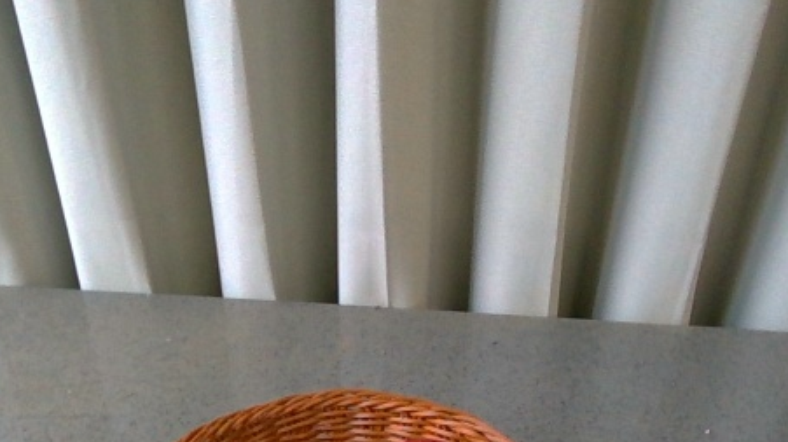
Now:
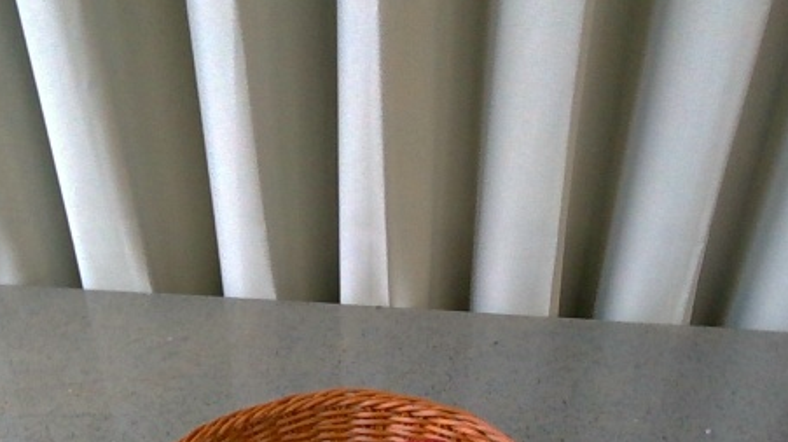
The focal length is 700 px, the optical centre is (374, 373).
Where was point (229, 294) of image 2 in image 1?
[228, 295]
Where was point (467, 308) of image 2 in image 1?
[466, 308]
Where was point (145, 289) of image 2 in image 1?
[144, 289]
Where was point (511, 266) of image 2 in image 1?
[509, 266]
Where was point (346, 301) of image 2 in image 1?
[345, 301]
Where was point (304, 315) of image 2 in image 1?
[303, 315]
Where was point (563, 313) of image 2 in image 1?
[562, 313]
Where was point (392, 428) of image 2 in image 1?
[390, 429]
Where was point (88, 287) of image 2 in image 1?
[86, 288]
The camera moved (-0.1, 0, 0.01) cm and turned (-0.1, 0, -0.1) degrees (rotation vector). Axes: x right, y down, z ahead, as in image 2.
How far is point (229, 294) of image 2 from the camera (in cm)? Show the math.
Same point in image 1: (228, 295)
Lens distortion: small
With the camera's turn undone = (228, 295) rotated by (0.1, 0, 0.1) degrees = (228, 294)
Parallax in x = 228 - 229 = -1 px, too small to triangulate
Estimated depth ≈ 71.6 cm
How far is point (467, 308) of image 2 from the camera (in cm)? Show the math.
Same point in image 1: (466, 308)
Lens distortion: small
With the camera's turn undone = (466, 308) rotated by (0.1, 0, 0.1) degrees = (466, 307)
Parallax in x = 466 - 467 = -1 px, too small to triangulate
Estimated depth ≈ 73.0 cm
